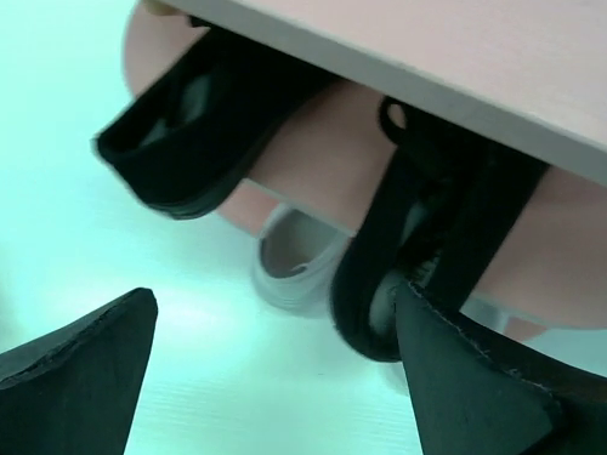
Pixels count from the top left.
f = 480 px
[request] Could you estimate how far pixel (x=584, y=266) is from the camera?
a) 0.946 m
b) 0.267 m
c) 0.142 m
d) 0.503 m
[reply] b
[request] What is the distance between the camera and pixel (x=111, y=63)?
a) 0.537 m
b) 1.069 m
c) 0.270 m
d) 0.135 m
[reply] a
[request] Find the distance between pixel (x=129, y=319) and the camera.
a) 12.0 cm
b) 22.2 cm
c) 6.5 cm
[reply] a
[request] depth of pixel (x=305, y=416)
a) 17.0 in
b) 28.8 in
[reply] a
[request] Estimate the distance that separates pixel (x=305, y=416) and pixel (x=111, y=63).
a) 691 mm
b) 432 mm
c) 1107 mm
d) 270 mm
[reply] b
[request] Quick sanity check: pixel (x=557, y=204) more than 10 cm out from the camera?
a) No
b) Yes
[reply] b
